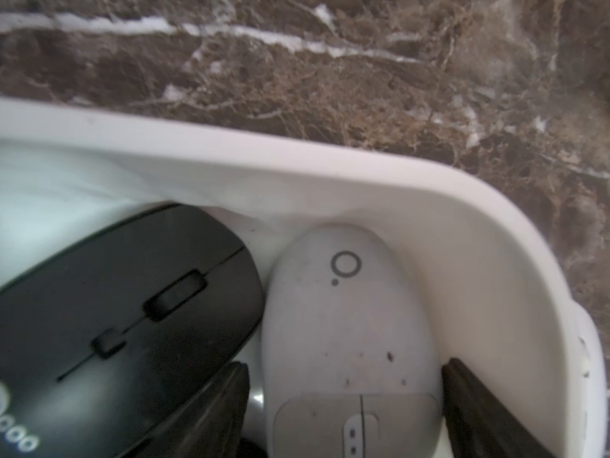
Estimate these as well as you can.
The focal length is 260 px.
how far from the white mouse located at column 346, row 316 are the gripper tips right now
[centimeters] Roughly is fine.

3 cm

